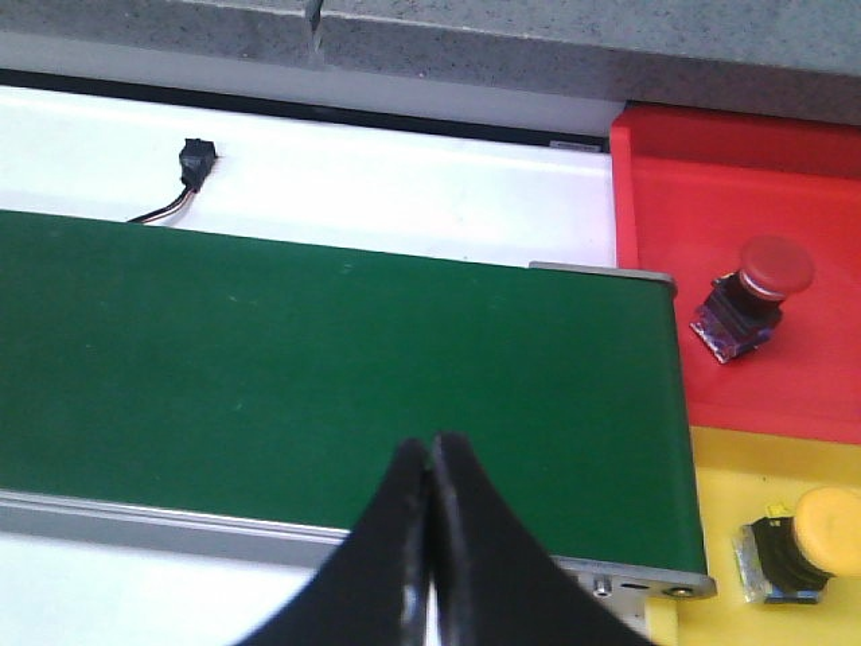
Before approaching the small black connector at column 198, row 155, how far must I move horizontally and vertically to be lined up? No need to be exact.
Left by 16 centimetres; up by 1 centimetre
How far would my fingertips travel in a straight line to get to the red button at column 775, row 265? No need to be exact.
About 29 centimetres
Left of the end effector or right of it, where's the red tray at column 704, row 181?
Right
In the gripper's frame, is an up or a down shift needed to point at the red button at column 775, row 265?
Down
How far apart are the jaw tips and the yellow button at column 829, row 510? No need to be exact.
About 23 centimetres
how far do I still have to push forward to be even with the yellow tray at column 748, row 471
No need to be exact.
About 20 centimetres
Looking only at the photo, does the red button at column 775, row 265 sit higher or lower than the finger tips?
Higher
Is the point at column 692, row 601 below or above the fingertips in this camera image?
Below
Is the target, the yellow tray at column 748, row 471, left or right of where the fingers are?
Right
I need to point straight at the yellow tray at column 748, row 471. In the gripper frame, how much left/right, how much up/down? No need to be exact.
Right by 17 centimetres; down by 13 centimetres
